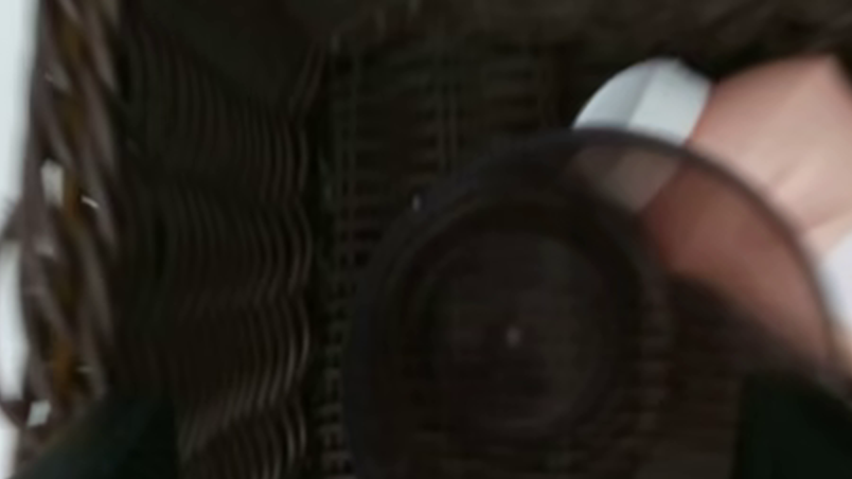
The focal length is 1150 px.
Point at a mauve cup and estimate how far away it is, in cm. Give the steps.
Pixel: (565, 317)
Opposite edges: (347, 354), (834, 354)
Size in the image = 834 − 347 = 487 px
Real size ≈ 10.0 cm
Depth = focal length × real size ÷ size in the image = 1150 × 10.0 ÷ 487 = 23.6 cm
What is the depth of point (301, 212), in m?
0.247
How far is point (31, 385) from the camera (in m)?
0.166
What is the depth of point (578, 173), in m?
0.245
